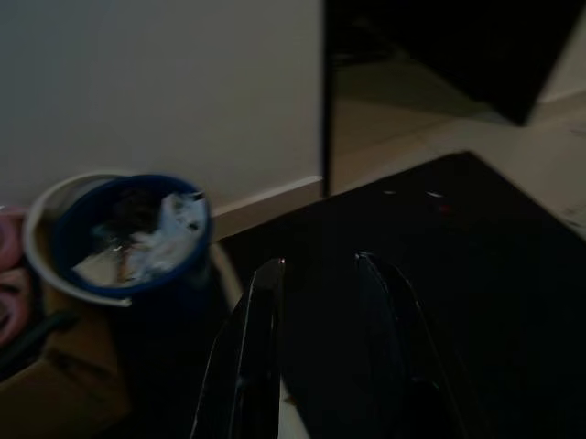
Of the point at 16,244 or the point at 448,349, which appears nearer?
the point at 448,349

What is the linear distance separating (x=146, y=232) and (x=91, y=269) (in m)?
0.129

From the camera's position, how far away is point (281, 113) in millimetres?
895

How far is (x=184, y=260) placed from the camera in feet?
2.420

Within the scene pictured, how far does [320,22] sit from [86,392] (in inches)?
32.76

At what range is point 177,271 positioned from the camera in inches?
27.27

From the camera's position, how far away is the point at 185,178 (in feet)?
2.814

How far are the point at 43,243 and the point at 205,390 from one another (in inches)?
30.36

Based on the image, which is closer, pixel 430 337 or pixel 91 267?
pixel 430 337

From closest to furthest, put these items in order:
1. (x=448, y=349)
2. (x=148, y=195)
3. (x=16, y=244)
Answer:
(x=448, y=349) < (x=16, y=244) < (x=148, y=195)

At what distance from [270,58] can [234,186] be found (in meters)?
0.316

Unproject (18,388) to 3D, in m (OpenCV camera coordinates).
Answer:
(-0.389, 0.246, 0.533)

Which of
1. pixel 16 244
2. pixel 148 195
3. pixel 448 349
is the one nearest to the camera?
pixel 448 349

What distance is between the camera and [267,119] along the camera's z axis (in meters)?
0.888

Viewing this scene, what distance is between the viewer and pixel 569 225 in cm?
105.0

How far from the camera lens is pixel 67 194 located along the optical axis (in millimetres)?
752

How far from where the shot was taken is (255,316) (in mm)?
79

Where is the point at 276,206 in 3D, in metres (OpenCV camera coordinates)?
(-0.047, -0.025, 1.083)

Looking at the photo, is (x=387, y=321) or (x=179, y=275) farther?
(x=179, y=275)

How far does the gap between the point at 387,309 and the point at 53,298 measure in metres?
0.692

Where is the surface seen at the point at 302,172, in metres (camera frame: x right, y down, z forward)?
(0.026, -0.120, 1.065)

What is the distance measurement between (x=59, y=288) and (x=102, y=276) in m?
0.142

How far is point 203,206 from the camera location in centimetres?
79.1
